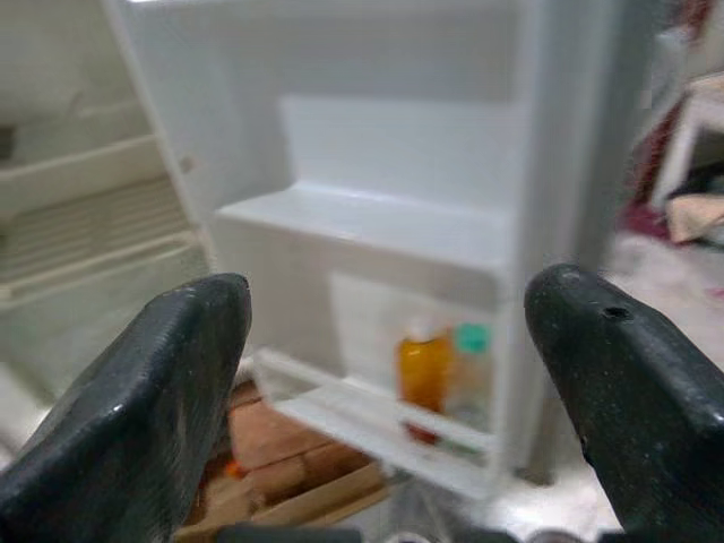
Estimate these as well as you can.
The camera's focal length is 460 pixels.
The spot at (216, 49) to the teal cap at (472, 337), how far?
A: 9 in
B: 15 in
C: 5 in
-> B
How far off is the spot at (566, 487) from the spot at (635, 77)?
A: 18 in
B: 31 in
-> B
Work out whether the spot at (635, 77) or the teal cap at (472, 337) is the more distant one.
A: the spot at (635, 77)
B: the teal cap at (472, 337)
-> B
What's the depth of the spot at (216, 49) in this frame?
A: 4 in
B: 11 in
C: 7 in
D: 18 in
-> D
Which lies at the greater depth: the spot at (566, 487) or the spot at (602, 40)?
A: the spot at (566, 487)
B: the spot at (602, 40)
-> A
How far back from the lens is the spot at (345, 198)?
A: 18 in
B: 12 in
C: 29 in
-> A
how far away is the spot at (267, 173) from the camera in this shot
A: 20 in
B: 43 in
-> A
